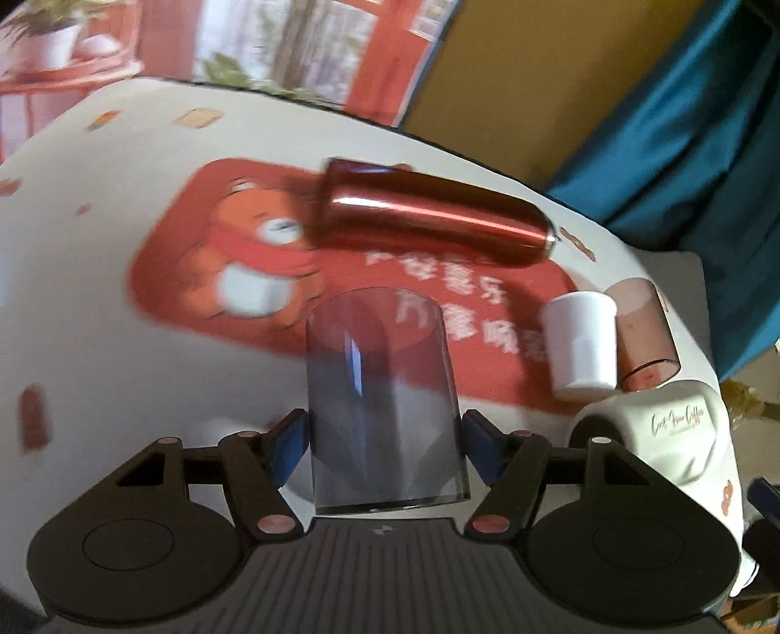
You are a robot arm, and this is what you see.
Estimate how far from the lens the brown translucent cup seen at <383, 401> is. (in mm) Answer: 120 mm.
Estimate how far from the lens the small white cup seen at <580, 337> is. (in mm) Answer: 230 mm.
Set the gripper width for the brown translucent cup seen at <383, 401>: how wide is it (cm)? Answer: 5.4 cm.
